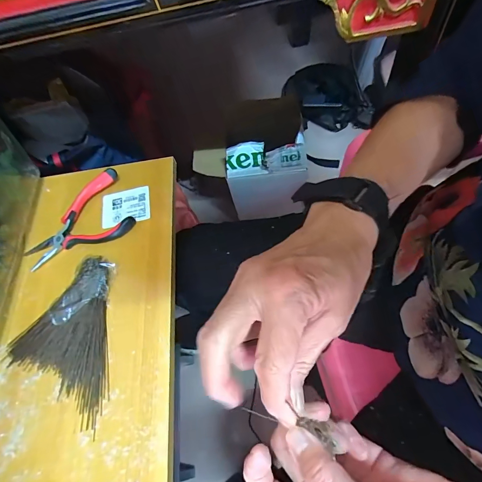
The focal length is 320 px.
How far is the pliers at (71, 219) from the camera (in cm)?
37.1
